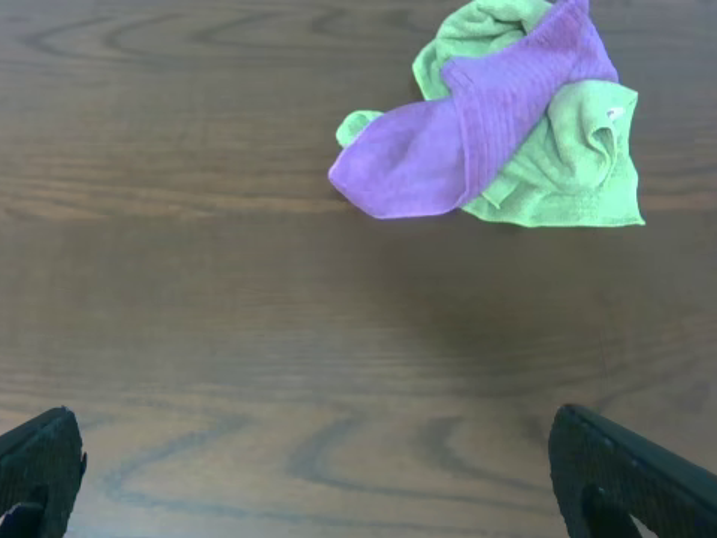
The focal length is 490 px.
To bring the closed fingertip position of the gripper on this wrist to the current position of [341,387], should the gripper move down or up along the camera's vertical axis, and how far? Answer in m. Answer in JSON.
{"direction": "down", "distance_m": 0.057}

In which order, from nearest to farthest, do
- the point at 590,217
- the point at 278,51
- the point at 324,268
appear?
the point at 324,268 → the point at 590,217 → the point at 278,51

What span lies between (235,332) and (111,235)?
15.0 cm

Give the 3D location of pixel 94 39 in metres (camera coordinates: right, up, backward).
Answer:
(-0.301, 0.262, -0.520)

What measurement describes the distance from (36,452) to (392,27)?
1.890ft

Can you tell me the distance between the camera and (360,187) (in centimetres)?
42.8

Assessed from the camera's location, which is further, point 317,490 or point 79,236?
point 79,236

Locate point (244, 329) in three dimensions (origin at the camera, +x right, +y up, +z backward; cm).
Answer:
(-9.3, -4.9, -38.6)

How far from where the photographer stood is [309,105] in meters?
0.497

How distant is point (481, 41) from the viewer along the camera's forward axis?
466 mm

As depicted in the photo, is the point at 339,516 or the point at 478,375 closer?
the point at 339,516

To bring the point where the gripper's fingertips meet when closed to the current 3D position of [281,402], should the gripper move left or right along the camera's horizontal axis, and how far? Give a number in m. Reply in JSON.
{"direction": "left", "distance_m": 0.049}

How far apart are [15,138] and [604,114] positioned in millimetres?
543

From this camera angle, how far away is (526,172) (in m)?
0.445

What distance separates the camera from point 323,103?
498 mm

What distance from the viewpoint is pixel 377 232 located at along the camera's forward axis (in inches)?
17.13

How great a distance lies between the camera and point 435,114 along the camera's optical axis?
42.4cm

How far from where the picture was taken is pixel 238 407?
359mm

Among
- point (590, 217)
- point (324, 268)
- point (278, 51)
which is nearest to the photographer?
point (324, 268)

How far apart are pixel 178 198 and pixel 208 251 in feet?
0.217

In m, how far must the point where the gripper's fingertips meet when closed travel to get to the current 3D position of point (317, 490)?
0.274

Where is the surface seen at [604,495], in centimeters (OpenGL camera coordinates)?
(4.1, -3.8, -8.5)

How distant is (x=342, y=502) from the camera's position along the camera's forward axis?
1.108ft

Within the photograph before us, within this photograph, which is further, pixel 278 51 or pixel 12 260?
pixel 278 51

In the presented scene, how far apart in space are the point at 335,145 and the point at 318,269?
0.446 ft

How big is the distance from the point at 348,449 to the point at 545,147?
29.9cm

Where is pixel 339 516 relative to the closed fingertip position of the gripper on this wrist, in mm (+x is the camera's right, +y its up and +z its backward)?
(-3, -136, -239)
